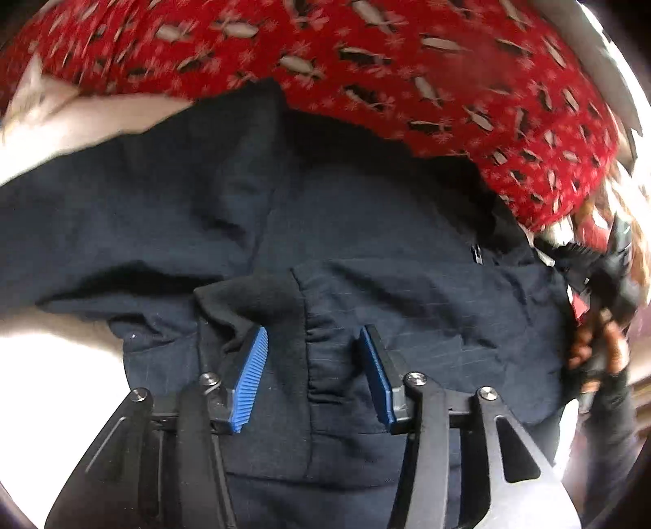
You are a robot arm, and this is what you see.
What's the camera's distance to the spot at pixel (214, 286)? No need to be exact. Don't use digits. Answer: Eleven centimetres.
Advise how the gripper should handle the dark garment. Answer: Pinch a fold or edge of the cloth gently between both pads, then lift slowly so that it doesn't snag or slip.
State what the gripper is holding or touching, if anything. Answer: Nothing is clearly gripped; the open jaws are over the dark garment and may be touching it.
Figure out whether the spot at pixel (308, 414) or the spot at pixel (342, 191) is nearer the camera. Answer: The spot at pixel (308, 414).
Of the jacket at (366, 228) and the spot at pixel (299, 462), which lies nearer to the camera? Answer: The spot at pixel (299, 462).
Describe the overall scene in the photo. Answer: A dark navy or black garment is spread out beneath an open two-jawed gripper with blue pads. Behind it is red fabric with a repeating black, white and pink pattern, and a pale surface shows at the left. At the right edge, a hand is near another black device.
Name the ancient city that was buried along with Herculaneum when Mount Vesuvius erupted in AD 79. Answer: Pompeii was buried along with Herculaneum in that eruption.
Can you tell if the spot at pixel (266, 471) is more than 20 centimetres away from the camera? Reply YES or NO. Answer: NO.
